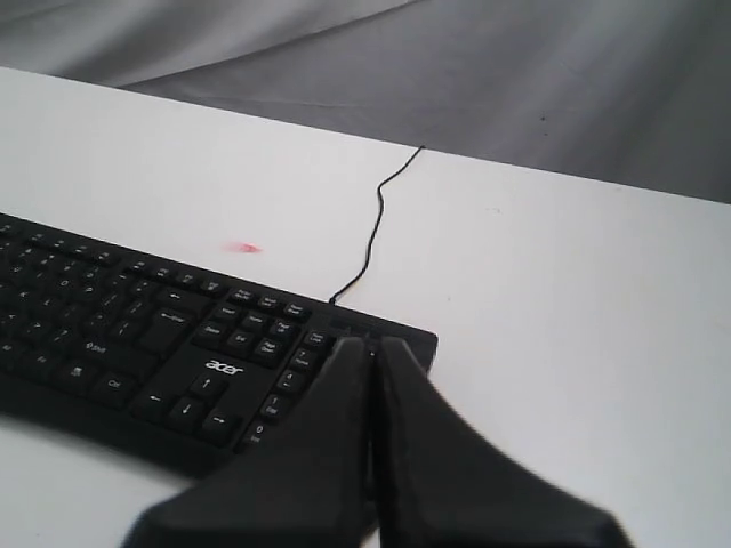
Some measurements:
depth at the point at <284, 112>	125.6cm
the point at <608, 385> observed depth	37.8cm
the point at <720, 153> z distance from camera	112.1cm
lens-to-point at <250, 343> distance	33.3cm
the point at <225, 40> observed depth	119.5cm
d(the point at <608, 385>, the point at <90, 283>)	35.0cm
